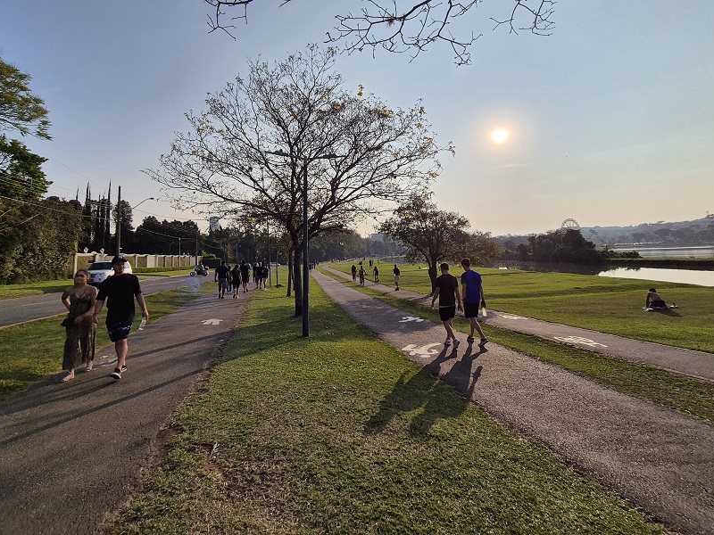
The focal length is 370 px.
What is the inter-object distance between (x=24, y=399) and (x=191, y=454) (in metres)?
3.19

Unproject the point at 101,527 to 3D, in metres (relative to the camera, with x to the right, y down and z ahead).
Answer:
(-1.67, 1.70, 2.38)

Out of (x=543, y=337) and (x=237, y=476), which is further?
(x=543, y=337)

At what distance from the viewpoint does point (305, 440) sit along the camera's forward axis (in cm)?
361

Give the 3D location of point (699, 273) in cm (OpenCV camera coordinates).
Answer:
(4285, 69, 4836)

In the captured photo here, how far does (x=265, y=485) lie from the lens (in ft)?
9.45

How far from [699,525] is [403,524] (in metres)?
1.93

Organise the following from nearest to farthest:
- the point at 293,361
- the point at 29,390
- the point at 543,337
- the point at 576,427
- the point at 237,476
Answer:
the point at 237,476 → the point at 576,427 → the point at 29,390 → the point at 293,361 → the point at 543,337

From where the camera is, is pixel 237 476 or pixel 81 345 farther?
pixel 81 345

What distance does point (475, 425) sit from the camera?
4067 millimetres

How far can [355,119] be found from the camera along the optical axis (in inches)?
493

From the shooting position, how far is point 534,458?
11.0 feet

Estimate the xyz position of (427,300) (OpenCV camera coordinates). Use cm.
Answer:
(381, 180, 2036)

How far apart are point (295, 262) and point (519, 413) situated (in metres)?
10.2

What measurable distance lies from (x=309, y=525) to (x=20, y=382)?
553cm

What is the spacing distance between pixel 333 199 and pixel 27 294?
1769 centimetres

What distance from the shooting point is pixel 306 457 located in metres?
3.28

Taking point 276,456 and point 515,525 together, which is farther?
point 276,456

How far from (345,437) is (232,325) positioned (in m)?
8.49

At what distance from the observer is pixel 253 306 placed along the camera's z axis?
1655cm

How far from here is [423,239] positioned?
2583 cm

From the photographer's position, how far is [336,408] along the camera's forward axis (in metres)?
4.51

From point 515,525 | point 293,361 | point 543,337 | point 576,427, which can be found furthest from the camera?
point 543,337
